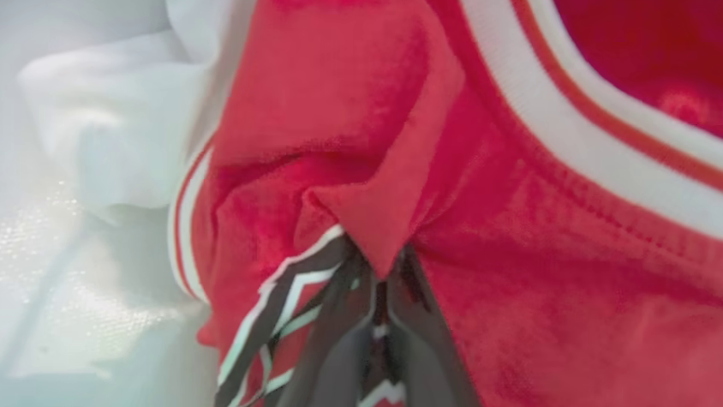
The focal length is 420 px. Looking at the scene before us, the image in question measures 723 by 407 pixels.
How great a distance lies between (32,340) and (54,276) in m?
0.020

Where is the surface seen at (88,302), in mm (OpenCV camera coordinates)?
(-88, 32, 133)

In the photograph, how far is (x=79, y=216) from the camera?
0.139 meters

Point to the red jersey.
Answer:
(548, 344)

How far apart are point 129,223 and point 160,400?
2.40 inches

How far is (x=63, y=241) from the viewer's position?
0.136 meters

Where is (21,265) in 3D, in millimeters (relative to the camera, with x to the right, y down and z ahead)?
(-106, 19, 129)

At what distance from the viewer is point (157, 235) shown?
0.472ft

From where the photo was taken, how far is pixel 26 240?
5.17 inches

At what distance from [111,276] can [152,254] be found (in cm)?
1.5

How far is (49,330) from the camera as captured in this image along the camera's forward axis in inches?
4.97

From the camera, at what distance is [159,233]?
144 millimetres

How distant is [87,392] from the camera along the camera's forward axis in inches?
5.13

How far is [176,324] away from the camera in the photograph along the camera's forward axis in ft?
0.473
